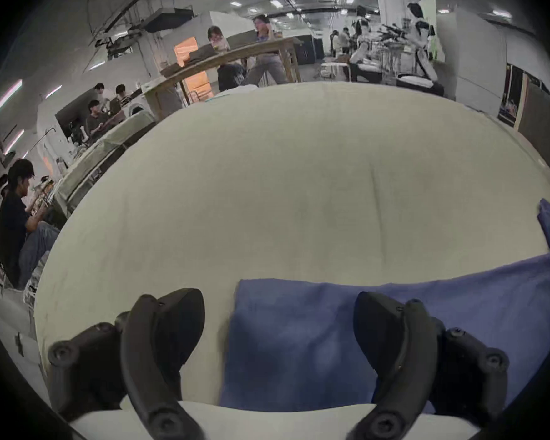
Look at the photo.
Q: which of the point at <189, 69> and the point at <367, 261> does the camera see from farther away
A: point at <189, 69>
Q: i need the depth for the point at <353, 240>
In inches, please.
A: 5.4
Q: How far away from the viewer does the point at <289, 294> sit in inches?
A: 4.6
